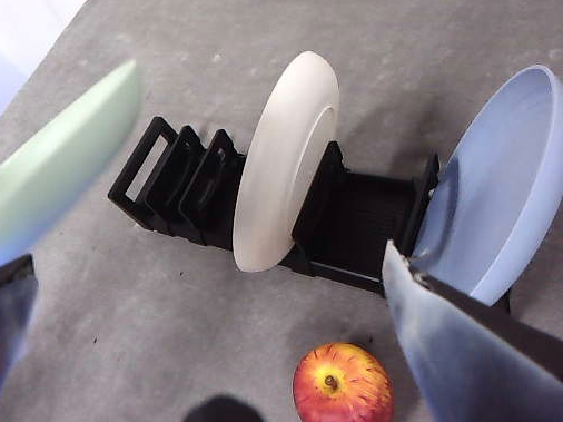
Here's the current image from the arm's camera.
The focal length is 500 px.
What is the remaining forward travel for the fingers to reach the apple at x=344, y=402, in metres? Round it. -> 0.16 m
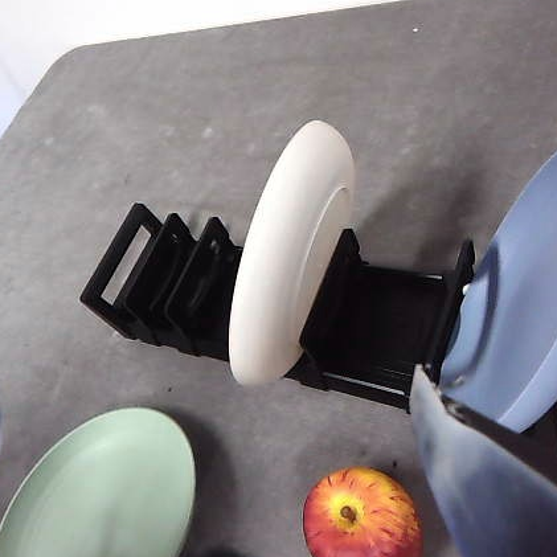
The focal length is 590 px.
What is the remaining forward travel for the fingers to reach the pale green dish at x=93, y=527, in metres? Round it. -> 0.29 m
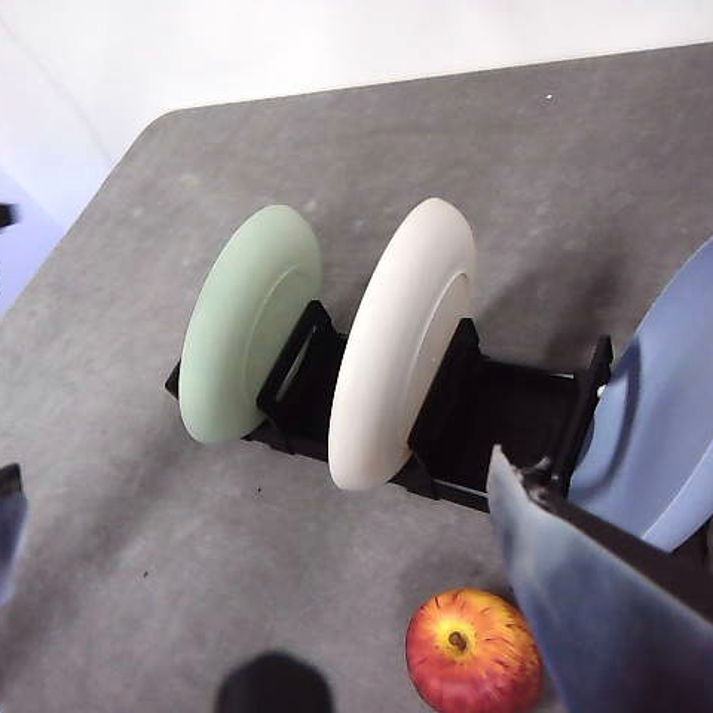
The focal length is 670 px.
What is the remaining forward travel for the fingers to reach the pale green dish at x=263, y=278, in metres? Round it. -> 0.34 m
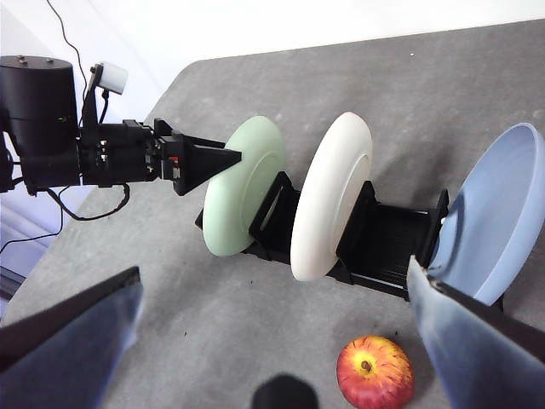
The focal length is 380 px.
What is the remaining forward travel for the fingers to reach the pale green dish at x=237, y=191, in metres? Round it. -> 0.31 m
